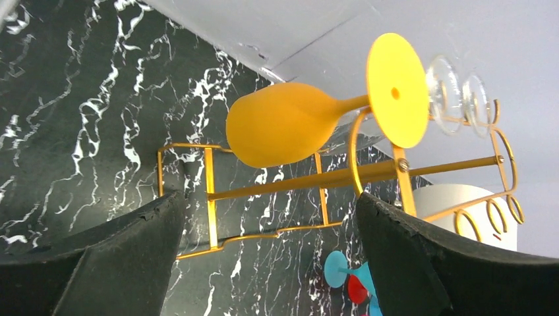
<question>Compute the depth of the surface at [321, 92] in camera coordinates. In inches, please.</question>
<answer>9.4 inches</answer>
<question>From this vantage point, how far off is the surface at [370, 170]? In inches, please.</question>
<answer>7.8 inches</answer>
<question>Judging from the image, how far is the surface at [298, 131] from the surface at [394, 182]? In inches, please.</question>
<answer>25.9 inches</answer>
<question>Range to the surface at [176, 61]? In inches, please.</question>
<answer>17.8 inches</answer>
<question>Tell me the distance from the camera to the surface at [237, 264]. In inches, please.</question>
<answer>18.4 inches</answer>
